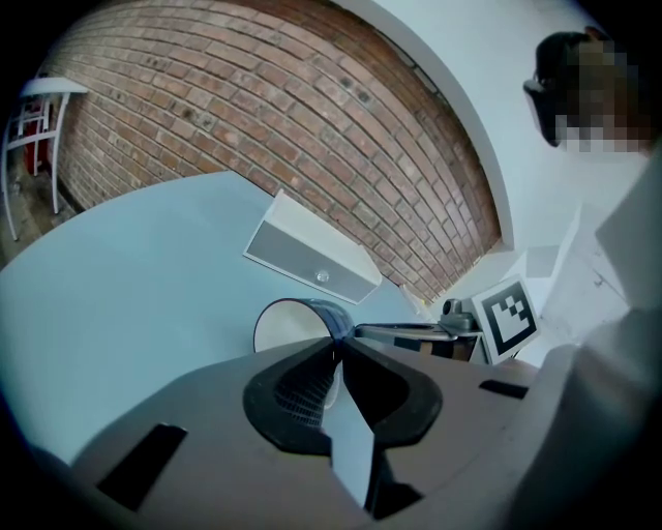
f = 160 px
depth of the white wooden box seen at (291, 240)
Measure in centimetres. approximately 20.7 centimetres
